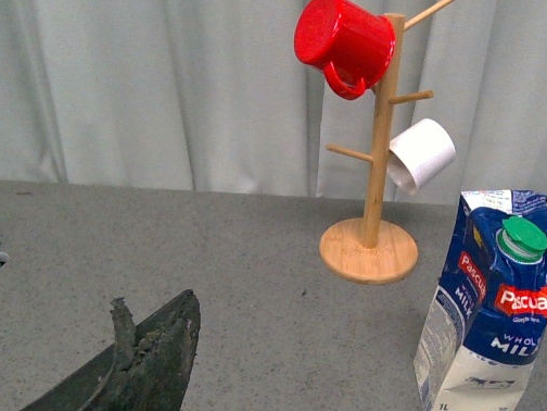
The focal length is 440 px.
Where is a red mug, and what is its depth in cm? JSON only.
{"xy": [348, 41], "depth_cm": 37.8}
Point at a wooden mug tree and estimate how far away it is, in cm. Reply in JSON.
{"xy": [365, 248], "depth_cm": 57.3}
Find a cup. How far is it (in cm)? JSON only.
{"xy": [422, 150], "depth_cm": 49.8}
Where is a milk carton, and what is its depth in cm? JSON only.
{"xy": [505, 272], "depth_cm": 27.1}
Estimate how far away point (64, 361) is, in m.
0.413
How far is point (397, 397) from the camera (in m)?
0.403
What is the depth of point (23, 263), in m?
0.527
